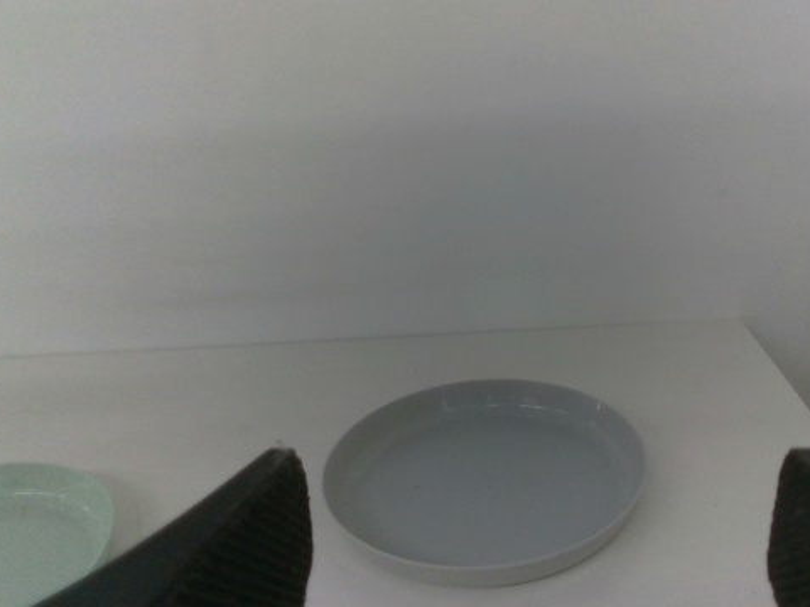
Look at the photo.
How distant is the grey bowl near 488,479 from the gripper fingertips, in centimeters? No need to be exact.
35
